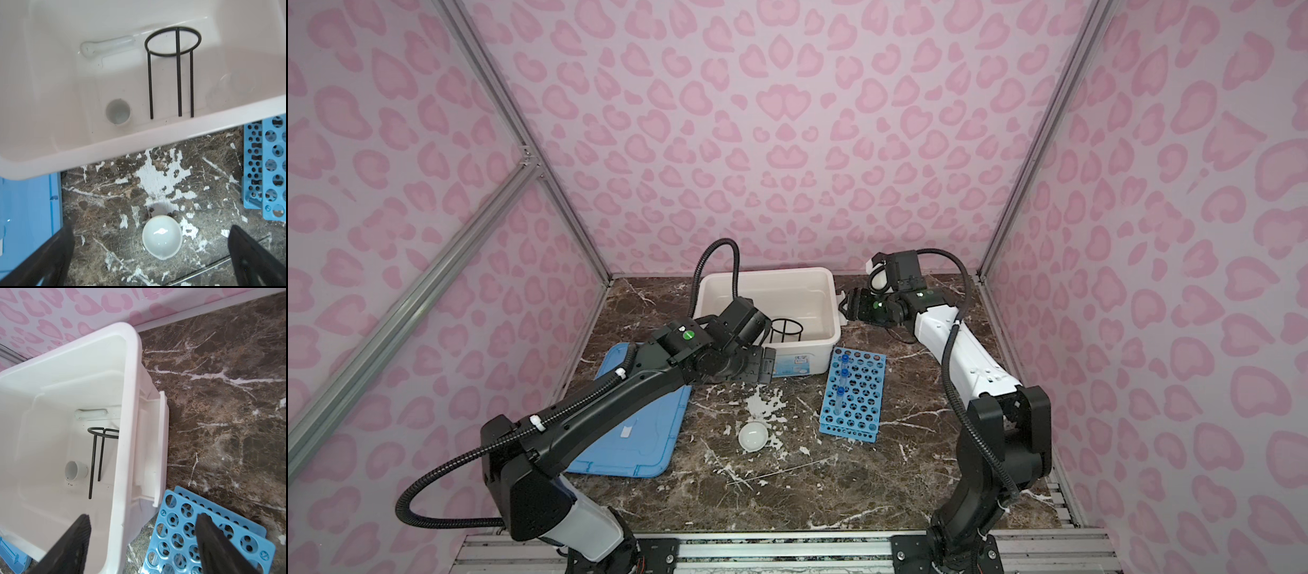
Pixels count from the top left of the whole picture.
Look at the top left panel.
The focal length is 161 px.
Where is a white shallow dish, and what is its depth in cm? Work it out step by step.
Location: (162, 237)
Opposite edges: (147, 221), (177, 251)
Apparent span = √((177 - 147)² + (251 - 221)²) = 42 px
Physical span ≈ 6.6 cm
Depth = focal length · physical span / apparent span = 161 · 6.6 / 42 = 25.3 cm
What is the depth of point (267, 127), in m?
0.23
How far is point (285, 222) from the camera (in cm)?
27.7
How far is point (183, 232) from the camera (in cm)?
28.3
